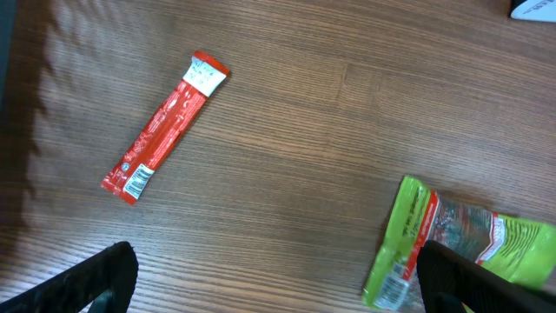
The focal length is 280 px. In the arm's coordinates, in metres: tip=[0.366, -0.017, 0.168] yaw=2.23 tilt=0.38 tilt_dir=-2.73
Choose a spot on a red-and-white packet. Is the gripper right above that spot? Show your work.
Red-and-white packet: pixel (126, 179)
Where the gripper would land: (259, 175)
Gap right in the picture ≈ -0.120 m
Gap up in the picture ≈ -0.001 m
Picture right, in the arm's axes = (cos(yaw), sin(yaw)) = (cos(2.23), sin(2.23)) = (-0.612, 0.790)
Picture up, in the arm's axes = (-sin(yaw), cos(yaw)) = (-0.790, -0.612)
Move = gap right × picture right + gap up × picture up = -0.120 × (-0.612, 0.790) + (-0.001) × (-0.790, -0.612) = (0.074, -0.094) m
Target = tip + move = (0.366, -0.017) + (0.074, -0.094) = (0.440, -0.111) m
Length of the move = √(0.074² + (-0.094)²) = 0.120 m
Lined up (within 0.02 m)? 0.120 ≥ 0.02, so no
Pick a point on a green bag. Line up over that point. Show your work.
Green bag: pixel (506, 243)
Where the gripper would land: (259, 175)
Gap right in the picture ≈ 0.253 m
Gap up in the picture ≈ -0.069 m
Picture right, in the arm's axes = (cos(yaw), sin(yaw)) = (cos(2.23), sin(2.23)) = (-0.612, 0.790)
Picture up, in the arm's axes = (-sin(yaw), cos(yaw)) = (-0.790, -0.612)
Move = gap right × picture right + gap up × picture up = 0.253 × (-0.612, 0.790) + (-0.069) × (-0.790, -0.612) = (-0.100, 0.242) m
Target = tip + move = (0.366, -0.017) + (-0.100, 0.242) = (0.266, 0.225) m
Length of the move = √((-0.100)² + 0.242²) = 0.262 m
Already lined up (within 0.02 m)? 0.262 ≥ 0.02, so no
